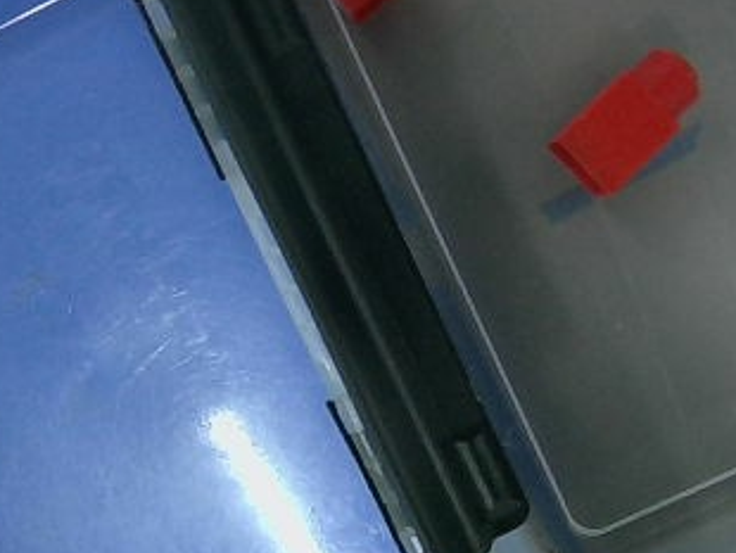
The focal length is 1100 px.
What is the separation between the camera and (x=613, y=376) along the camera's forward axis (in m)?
0.466

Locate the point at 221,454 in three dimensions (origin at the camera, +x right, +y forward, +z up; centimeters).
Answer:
(-6.3, 47.5, -7.8)

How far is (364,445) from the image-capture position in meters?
0.312

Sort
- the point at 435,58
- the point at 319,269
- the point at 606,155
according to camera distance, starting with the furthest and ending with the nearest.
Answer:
the point at 435,58 > the point at 606,155 > the point at 319,269

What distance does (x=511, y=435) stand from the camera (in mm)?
468

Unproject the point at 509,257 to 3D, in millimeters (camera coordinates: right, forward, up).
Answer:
(60, 465, 8)

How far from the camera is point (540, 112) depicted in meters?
0.462

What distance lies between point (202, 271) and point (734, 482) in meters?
0.247

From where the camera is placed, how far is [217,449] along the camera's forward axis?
0.475 metres

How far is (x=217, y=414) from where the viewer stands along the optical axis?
1.556 feet

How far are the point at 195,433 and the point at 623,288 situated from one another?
19.4 cm

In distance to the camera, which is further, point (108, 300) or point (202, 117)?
point (108, 300)

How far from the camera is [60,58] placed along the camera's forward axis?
467 mm

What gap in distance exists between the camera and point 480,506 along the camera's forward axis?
302 millimetres

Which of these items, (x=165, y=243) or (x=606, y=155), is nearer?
(x=606, y=155)

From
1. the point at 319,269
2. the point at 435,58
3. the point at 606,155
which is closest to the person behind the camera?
the point at 319,269

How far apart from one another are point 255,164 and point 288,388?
0.637 ft

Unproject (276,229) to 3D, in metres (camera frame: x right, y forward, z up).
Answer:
(-0.024, 0.296, 0.013)

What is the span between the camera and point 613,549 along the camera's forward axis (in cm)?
47.1

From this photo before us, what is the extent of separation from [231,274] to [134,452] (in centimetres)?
8.9

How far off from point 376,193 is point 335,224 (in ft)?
0.051

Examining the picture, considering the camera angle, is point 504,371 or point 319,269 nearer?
point 319,269

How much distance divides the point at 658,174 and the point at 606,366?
84 millimetres
